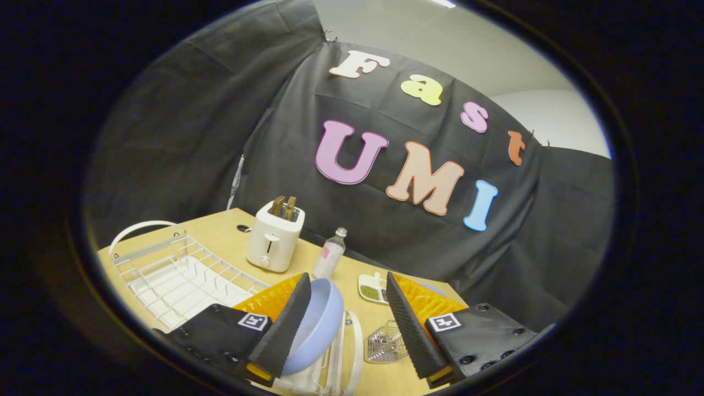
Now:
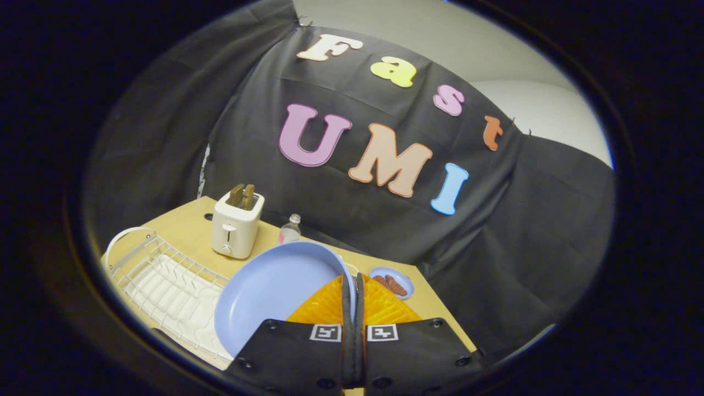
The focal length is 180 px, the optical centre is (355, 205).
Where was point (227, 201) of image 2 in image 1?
[270, 211]
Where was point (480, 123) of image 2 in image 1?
[505, 138]
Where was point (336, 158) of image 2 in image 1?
[373, 176]
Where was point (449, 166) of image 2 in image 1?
[479, 183]
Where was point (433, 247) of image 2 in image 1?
[465, 264]
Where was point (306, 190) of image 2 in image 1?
[343, 206]
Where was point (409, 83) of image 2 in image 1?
[438, 101]
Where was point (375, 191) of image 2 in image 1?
[411, 209]
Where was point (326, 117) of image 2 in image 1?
[364, 135]
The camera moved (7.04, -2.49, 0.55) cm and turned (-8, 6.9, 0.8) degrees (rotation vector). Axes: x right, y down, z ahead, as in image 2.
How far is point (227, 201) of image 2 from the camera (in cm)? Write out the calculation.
Match in image 1: (270, 211)
Lens distortion: too large to triangulate
Estimated depth ≈ 42.6 cm
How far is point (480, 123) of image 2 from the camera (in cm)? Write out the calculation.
Match in image 1: (505, 138)
Lens distortion: too large to triangulate
Estimated depth ≈ 76.4 cm
